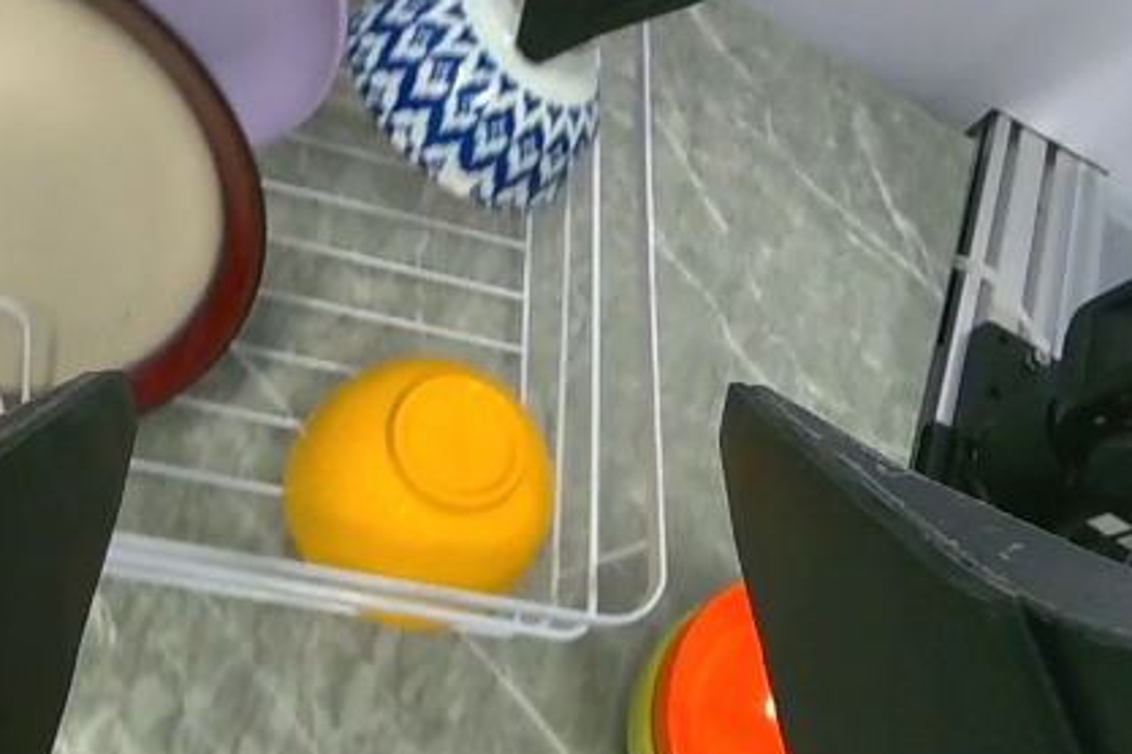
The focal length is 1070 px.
How wide does the hand have to open to take the yellow bowl seen at <419, 478>?
10.3 cm
Please estimate how far the yellow bowl seen at <419, 478> lies from the rack seen at <389, 267>.
15.7 cm
How far is the yellow bowl seen at <419, 478> from where the picture was taken?
38.7 cm
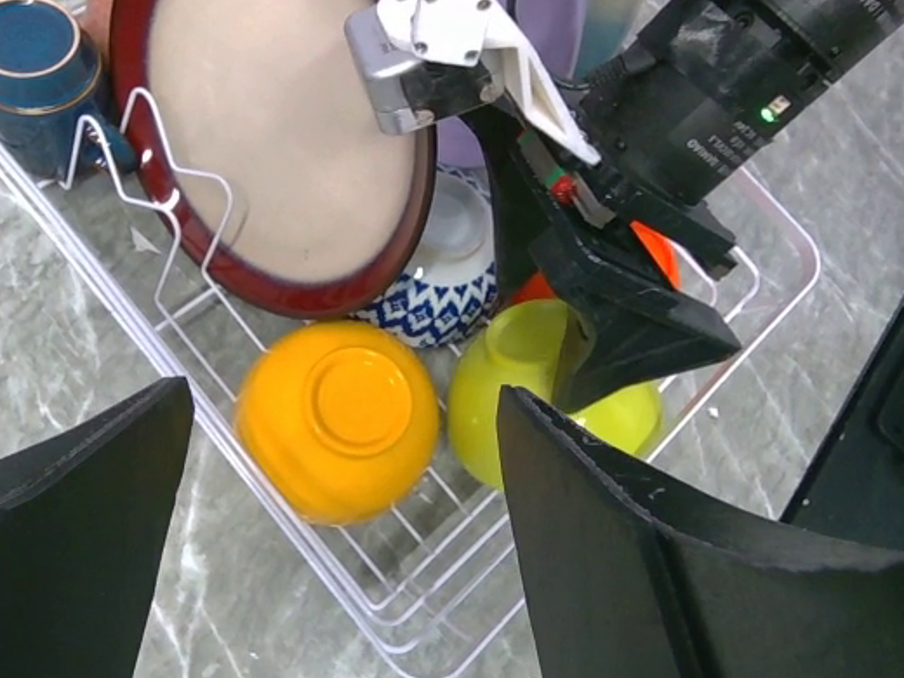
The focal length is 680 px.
How wide does the hand have to open to take the orange-yellow bowl seen at <339, 402>?
9.4 cm
Please estimate how far the blue-patterned white bowl seen at <438, 301> lies from the rack seen at <425, 579>.
15.9 cm
How far is the blue-patterned white bowl seen at <438, 301> from where the picture was taken?
37.0 cm
